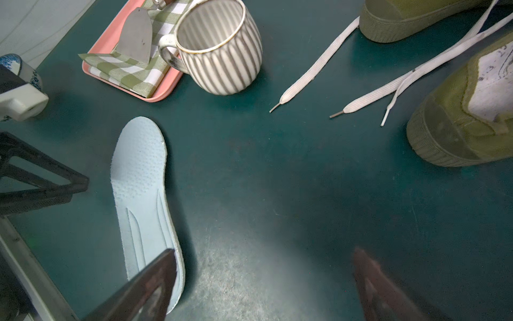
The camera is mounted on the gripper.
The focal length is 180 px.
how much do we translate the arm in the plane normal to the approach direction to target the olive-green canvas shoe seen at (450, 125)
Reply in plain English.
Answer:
It needs 154 mm to the right and 45 mm up.
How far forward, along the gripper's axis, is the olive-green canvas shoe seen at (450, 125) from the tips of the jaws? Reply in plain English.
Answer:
It's 80 mm.
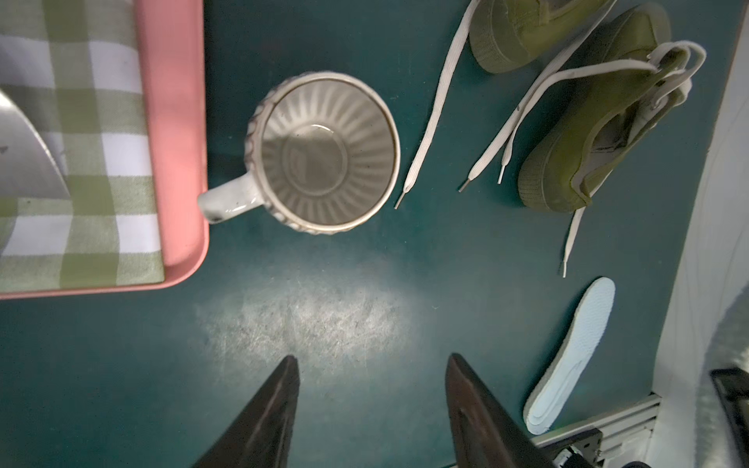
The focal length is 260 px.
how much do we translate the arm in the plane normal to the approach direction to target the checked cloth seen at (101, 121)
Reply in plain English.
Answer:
It needs 162 mm to the left and 70 mm up.
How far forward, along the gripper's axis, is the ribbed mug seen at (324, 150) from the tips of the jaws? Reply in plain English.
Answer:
It's 155 mm.
